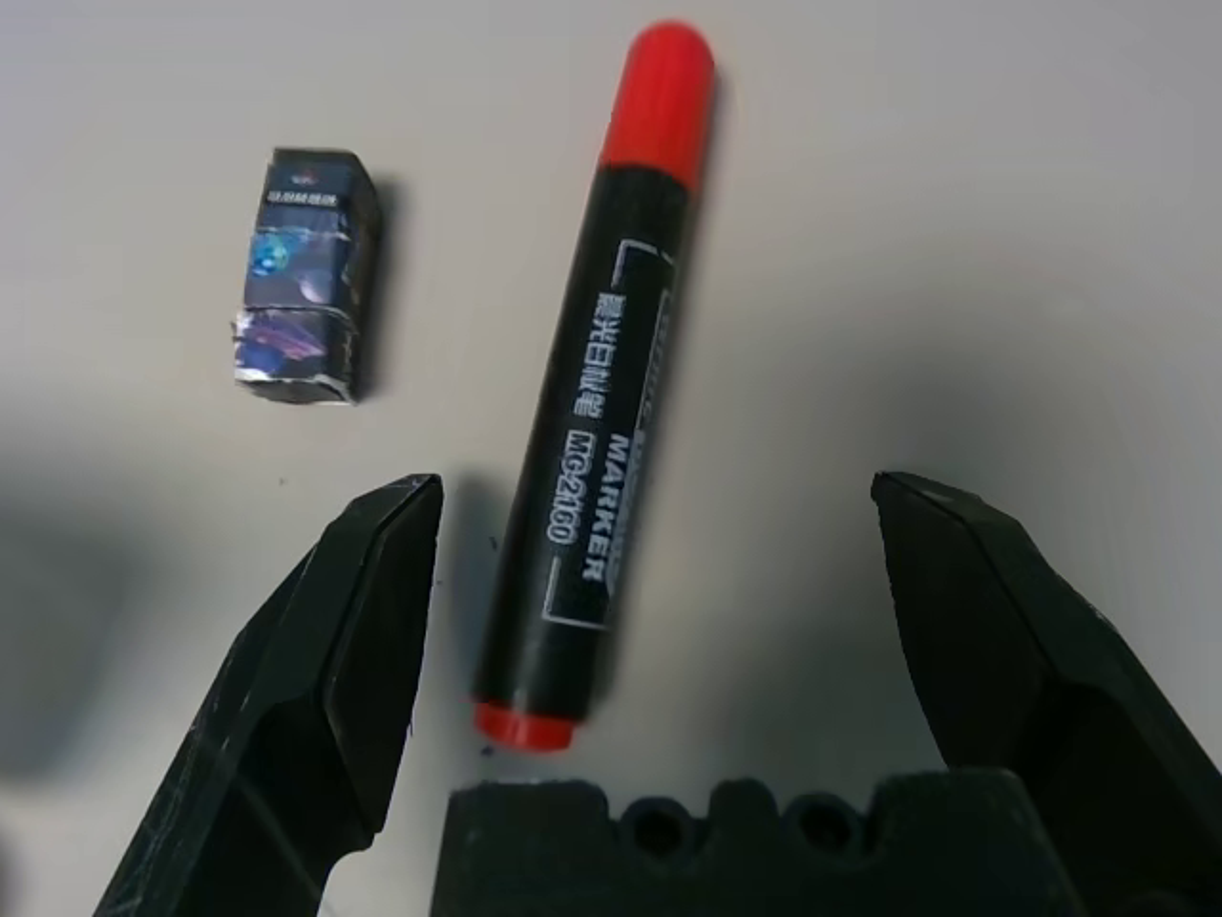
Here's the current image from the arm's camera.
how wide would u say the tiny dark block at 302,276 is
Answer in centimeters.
About 2.1 centimeters
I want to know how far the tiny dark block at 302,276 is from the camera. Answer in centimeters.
About 12.8 centimeters
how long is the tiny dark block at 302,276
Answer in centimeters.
About 4.5 centimeters
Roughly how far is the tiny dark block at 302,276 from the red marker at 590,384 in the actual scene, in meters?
About 0.053 meters
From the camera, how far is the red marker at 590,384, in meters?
About 0.122 meters
